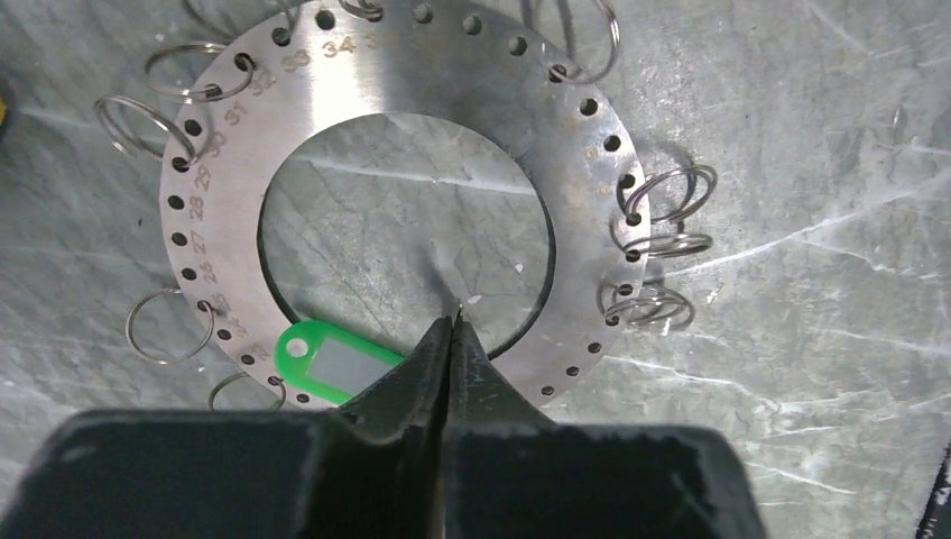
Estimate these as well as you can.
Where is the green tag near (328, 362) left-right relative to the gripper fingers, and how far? Left 0.039 metres.
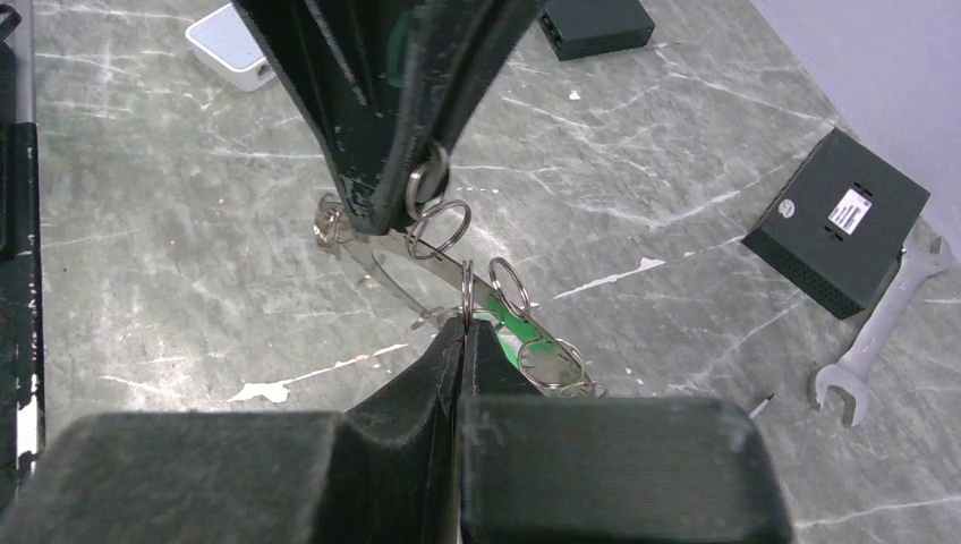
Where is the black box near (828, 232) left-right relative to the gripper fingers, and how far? Right 0.287 metres.
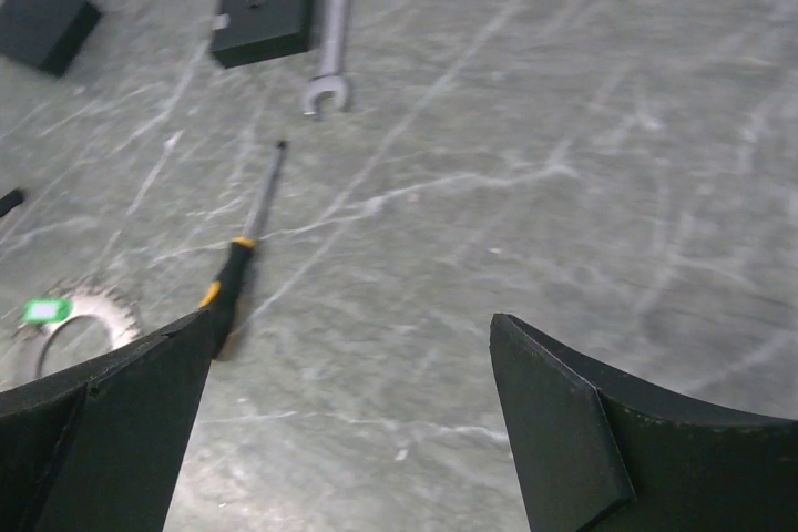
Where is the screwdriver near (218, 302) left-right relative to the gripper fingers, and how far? Left 0.111 metres.
